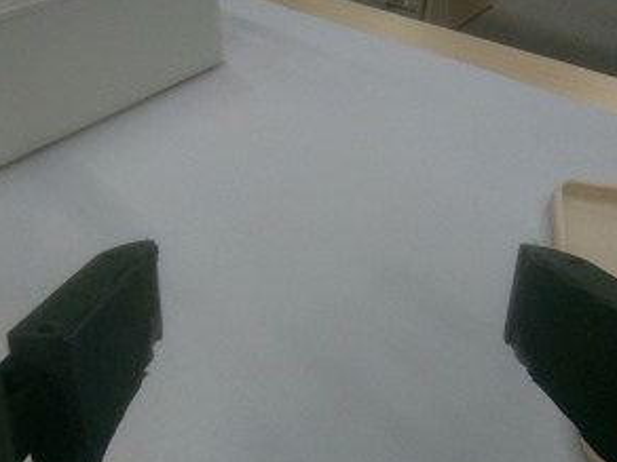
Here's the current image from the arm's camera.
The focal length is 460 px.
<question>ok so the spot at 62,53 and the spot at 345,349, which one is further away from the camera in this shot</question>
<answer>the spot at 62,53</answer>
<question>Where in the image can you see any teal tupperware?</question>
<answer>not found</answer>
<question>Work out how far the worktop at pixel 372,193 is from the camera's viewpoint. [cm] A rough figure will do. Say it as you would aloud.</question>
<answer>twenty-nine centimetres</answer>
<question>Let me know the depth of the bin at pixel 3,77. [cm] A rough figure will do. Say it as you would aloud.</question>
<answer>twenty-eight centimetres</answer>
